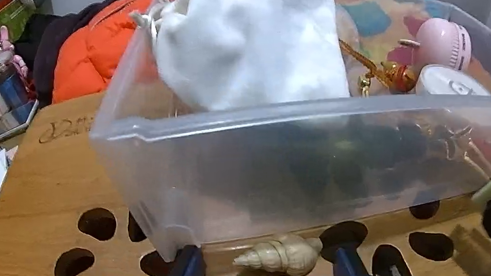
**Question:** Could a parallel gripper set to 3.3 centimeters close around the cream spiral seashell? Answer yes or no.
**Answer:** yes

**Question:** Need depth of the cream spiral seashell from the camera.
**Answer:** approx. 11.5 centimeters

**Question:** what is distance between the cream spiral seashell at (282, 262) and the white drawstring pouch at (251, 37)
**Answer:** approx. 9.0 centimeters

